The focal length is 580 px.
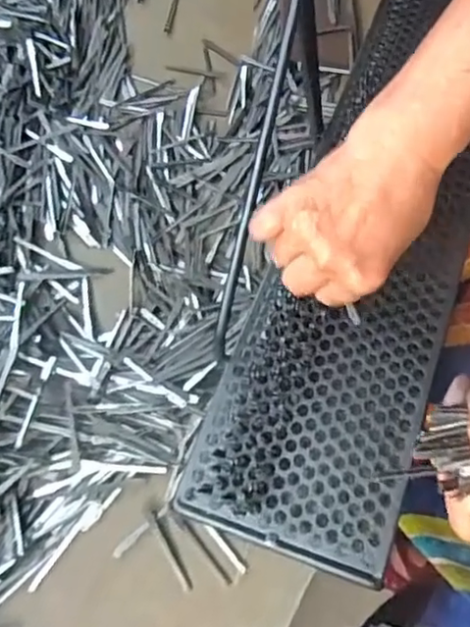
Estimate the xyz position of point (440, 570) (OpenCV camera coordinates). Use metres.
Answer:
(0.158, 0.185, 0.455)

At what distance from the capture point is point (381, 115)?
30.8 centimetres

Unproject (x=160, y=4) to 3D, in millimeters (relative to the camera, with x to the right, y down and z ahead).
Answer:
(-87, -370, 665)

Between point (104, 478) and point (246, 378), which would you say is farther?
point (104, 478)

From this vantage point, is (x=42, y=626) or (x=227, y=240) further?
(x=227, y=240)

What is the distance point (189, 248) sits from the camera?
55.6 centimetres

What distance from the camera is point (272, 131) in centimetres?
55.8

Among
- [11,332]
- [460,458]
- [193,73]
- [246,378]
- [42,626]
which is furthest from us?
[193,73]

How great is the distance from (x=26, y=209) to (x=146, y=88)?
173 mm

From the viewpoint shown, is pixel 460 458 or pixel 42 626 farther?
pixel 42 626

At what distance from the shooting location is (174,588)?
48.1 centimetres

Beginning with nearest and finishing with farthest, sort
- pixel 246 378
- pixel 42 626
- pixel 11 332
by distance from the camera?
pixel 246 378
pixel 42 626
pixel 11 332

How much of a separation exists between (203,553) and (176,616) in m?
0.041

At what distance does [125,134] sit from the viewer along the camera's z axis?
0.601 metres

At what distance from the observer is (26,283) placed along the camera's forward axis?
0.562 metres

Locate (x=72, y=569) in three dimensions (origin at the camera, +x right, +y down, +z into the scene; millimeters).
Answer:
(-106, 173, 499)

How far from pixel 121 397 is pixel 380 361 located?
21.1 cm

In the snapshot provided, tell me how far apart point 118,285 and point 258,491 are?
23.3 cm

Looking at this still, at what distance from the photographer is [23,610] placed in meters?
0.498

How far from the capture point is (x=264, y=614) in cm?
46.4

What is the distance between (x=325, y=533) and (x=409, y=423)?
8.6 cm

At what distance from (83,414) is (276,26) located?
429mm

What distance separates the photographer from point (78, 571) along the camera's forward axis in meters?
0.497
